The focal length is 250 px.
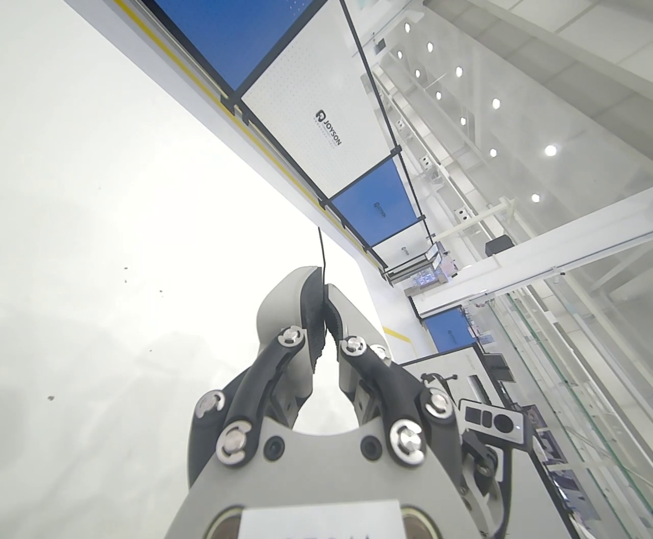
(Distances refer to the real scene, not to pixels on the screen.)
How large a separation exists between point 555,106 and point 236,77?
4.76m

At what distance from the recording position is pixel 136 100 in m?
0.26

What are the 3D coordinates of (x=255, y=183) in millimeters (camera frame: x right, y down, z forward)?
(-127, -185, 415)

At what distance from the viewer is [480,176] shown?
5227 mm

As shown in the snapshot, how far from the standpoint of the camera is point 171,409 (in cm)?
16.4

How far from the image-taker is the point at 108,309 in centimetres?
15.8

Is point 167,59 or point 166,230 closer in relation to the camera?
point 166,230

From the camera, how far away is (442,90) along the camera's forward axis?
5.14m

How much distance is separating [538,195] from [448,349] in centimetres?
342.7

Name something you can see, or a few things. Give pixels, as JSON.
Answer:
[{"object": "thin black zip tie strip", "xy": [322, 250]}]

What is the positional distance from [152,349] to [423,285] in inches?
178.07

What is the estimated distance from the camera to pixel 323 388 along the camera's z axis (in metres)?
0.33

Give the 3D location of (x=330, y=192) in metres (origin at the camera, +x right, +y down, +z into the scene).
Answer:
(0.076, -1.072, 2.641)

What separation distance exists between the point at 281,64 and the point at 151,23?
2.715 ft

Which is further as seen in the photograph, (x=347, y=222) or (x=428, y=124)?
(x=428, y=124)

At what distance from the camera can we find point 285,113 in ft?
6.34

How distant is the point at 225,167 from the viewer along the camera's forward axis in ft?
1.17

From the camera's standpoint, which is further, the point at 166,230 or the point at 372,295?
the point at 372,295
